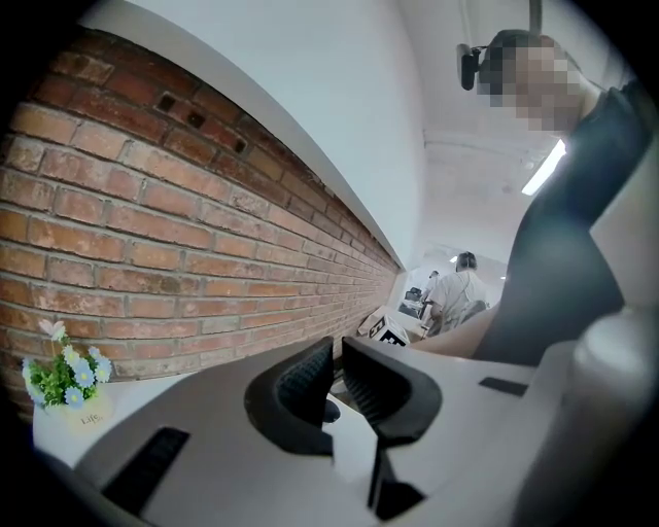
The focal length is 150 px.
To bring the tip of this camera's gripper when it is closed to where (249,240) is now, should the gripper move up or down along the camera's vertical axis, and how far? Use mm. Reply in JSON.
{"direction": "up", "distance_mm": 115}

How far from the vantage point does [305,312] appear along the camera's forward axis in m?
0.71

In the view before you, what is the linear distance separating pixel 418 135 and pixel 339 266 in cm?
147.4

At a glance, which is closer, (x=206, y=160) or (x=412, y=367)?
(x=412, y=367)

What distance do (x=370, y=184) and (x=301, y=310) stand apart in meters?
0.61

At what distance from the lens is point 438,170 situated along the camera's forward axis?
6.823ft

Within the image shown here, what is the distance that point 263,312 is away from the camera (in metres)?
0.50

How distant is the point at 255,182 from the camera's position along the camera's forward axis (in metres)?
0.36

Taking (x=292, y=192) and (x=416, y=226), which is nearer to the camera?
(x=292, y=192)

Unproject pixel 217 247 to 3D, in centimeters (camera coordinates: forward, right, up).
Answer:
(33.2, -27.9, 3.7)

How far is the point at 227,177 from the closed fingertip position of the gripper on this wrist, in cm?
40.4

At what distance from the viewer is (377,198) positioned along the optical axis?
0.67 meters

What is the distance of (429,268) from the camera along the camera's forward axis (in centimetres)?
401.7

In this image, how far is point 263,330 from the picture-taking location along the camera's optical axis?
0.52m

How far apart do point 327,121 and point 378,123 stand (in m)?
0.34

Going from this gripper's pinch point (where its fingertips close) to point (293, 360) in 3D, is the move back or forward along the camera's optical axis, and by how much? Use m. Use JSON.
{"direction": "back", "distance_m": 0.036}

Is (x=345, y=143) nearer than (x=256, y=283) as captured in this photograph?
Yes

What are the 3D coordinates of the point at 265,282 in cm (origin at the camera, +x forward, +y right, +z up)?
(48.2, -21.6, -6.6)

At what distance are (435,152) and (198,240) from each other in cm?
279.0

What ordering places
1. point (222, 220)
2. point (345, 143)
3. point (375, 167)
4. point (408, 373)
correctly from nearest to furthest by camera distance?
1. point (408, 373)
2. point (222, 220)
3. point (345, 143)
4. point (375, 167)

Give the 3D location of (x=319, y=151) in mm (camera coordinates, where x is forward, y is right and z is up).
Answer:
(333, -29, 271)

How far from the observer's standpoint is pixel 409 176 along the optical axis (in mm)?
1100

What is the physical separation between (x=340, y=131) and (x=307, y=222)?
0.32 m

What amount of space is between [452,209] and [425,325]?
2241 mm

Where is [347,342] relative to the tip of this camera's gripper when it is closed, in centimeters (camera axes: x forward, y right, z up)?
(-1.4, 0.2, 0.1)

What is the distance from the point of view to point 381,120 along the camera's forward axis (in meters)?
0.50

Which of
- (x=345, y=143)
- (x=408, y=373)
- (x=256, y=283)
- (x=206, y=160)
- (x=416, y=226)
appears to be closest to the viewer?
(x=408, y=373)
